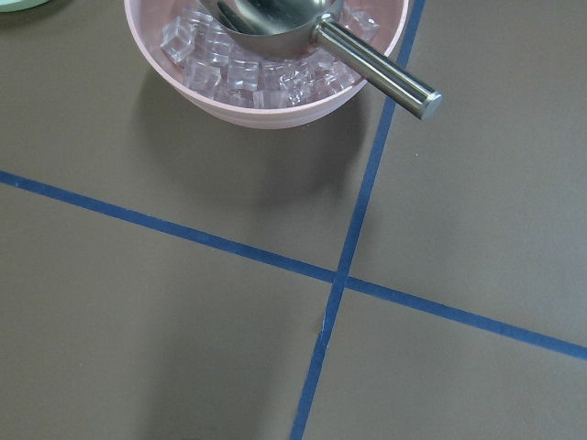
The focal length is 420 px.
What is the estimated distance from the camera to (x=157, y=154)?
368mm

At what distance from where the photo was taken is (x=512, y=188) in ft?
1.20

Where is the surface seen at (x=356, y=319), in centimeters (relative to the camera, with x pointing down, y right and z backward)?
(8.2, 5.0, -34.3)

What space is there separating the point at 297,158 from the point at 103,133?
17.1 cm

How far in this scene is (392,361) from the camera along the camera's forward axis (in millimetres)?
337

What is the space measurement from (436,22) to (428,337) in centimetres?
28.6

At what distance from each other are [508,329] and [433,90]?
0.687ft

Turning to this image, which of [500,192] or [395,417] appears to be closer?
[395,417]

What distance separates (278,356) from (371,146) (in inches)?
7.63

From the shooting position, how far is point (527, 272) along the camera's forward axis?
35.2 cm

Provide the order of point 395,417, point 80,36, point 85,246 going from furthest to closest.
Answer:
1. point 80,36
2. point 85,246
3. point 395,417

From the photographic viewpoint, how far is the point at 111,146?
36.9 cm

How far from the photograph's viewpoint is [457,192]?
364 mm

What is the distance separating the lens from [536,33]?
396 mm

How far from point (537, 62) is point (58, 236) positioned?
45.1 centimetres

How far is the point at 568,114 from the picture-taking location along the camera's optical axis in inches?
14.96

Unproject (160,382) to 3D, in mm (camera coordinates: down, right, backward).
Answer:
(129, -105, -332)

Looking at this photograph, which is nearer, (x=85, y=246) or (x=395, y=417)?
(x=395, y=417)

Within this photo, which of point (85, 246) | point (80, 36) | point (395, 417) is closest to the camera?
point (395, 417)

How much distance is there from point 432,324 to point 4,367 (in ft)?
1.12

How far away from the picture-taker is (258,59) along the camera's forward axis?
1.077 ft

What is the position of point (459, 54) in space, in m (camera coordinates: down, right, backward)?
(-0.151, 0.152, -0.390)

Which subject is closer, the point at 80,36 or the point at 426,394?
the point at 426,394
